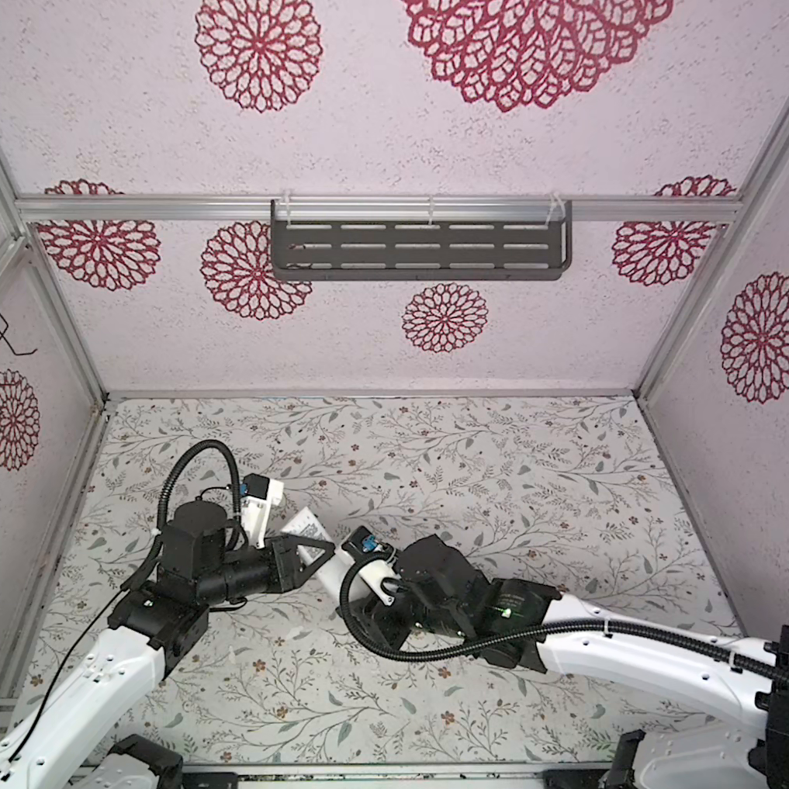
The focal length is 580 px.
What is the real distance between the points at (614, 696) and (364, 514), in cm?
47.9
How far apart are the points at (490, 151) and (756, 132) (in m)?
0.398
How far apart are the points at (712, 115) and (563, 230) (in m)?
0.250
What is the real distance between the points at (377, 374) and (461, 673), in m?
0.644
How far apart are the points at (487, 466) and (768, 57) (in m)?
0.729
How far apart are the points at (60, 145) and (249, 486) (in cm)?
62.4
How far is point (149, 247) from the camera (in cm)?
101.9
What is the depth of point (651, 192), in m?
0.951
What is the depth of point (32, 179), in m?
0.922
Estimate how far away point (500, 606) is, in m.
0.581
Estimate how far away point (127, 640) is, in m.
0.549
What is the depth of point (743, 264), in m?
0.988
